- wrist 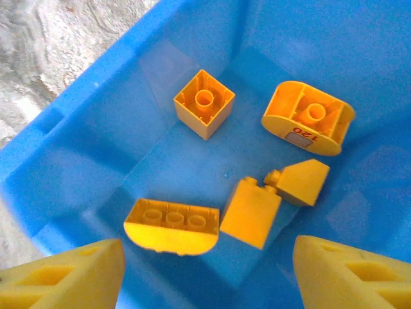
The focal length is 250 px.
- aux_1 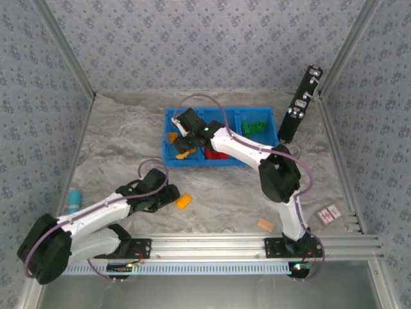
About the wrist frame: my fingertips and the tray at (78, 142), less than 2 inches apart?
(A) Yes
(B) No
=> B
